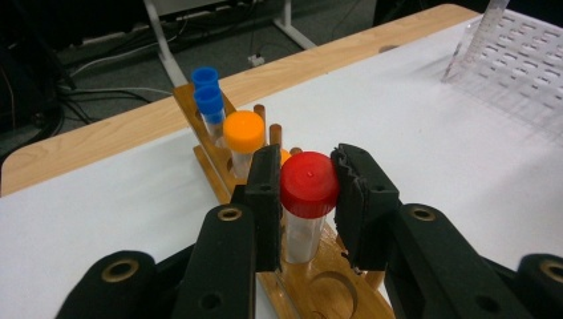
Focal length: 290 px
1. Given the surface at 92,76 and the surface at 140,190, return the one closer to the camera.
The surface at 140,190, it seems.
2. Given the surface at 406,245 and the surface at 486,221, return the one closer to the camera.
The surface at 406,245, it seems.
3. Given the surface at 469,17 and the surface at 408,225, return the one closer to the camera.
The surface at 408,225, it seems.
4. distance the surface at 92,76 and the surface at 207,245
About 72.5 inches, straight-line.
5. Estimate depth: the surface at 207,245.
2.4 inches from the camera.
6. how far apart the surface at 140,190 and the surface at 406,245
Around 10.5 inches.
